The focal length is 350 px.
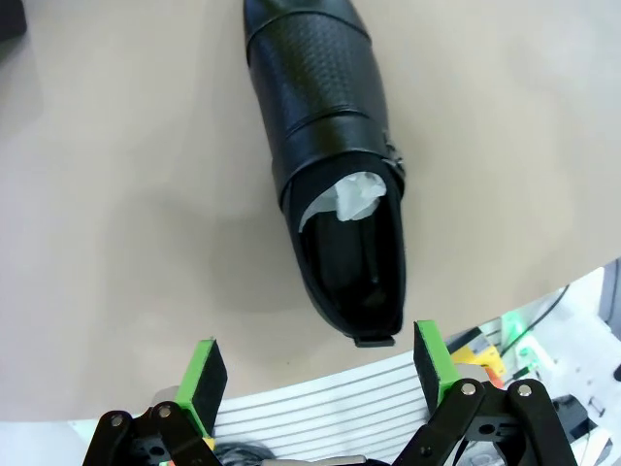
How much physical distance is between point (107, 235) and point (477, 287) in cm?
34.3

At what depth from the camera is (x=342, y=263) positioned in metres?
0.200

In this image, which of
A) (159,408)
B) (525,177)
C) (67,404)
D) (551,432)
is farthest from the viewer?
(67,404)

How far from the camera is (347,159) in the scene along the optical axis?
172 millimetres

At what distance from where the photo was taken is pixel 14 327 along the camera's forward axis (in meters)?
0.291

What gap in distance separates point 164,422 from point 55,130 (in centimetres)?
26.6

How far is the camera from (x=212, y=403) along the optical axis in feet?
0.366

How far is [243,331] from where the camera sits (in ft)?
1.015

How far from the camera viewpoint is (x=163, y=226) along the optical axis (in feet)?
0.881

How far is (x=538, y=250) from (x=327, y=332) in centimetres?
22.8

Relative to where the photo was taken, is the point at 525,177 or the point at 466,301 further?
the point at 466,301

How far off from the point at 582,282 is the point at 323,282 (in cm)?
53.9

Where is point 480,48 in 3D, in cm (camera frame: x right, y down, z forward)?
(13.8, -15.6, 23.6)

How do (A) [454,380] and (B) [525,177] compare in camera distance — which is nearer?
(A) [454,380]

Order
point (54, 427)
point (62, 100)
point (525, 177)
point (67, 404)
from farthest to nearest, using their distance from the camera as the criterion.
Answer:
point (54, 427) > point (67, 404) > point (525, 177) > point (62, 100)

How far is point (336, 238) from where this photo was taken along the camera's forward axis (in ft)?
0.638

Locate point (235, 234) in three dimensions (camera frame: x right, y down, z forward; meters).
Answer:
(-0.061, -0.003, 0.276)

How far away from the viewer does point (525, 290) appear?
0.324 meters

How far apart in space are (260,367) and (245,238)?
135mm

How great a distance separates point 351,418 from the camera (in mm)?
549

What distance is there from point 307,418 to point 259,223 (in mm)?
414

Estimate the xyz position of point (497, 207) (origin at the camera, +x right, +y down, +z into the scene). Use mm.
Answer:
(167, -28, 287)
